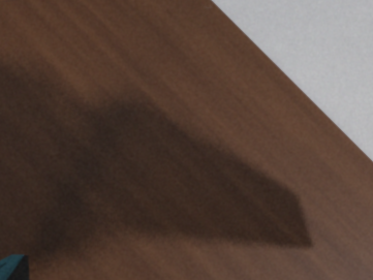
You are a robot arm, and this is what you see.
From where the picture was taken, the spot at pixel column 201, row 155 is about 15.4 centimeters away.
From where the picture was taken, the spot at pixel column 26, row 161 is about 14.5 centimeters away.
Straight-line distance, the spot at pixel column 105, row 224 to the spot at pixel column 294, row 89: 7.4 centimeters.
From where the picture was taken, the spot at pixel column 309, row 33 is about 16.3 centimeters away.
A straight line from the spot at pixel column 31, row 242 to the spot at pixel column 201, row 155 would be 5.6 centimeters long.
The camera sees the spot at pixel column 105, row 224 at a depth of 14.7 centimeters.
